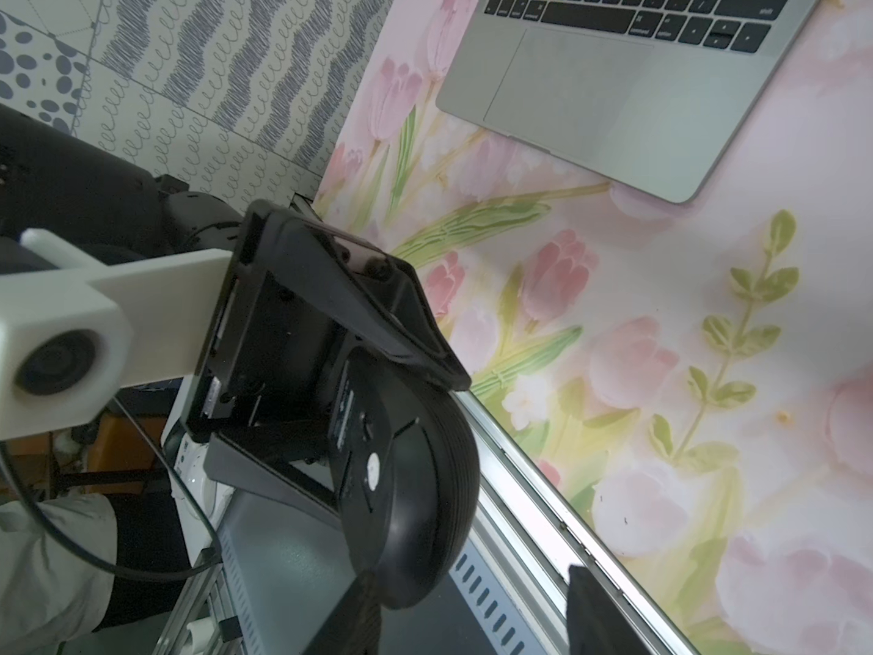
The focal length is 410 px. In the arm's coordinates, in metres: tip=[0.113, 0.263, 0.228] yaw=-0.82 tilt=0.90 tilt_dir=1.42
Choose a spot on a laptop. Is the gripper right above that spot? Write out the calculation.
Laptop: pixel (624, 85)
Where the gripper would land: (683, 501)
Error right in the picture ~ -0.013 m
Error up in the picture ~ 0.287 m
Picture right, in the arm's axes = (cos(yaw), sin(yaw)) = (cos(-0.82), sin(-0.82)) = (0.682, -0.731)
Picture up, in the arm's axes = (-sin(yaw), cos(yaw)) = (0.731, 0.682)
Move = error right * picture right + error up * picture up = -0.013 * (0.682, -0.731) + 0.287 * (0.731, 0.682) = (0.201, 0.205) m
Target = tip + move = (0.113, 0.263) + (0.201, 0.205) = (0.314, 0.468) m
Distance to move = sqrt(0.201**2 + 0.205**2) = 0.287 m
Lined up (within 0.02 m)? 0.287 >= 0.02, so no
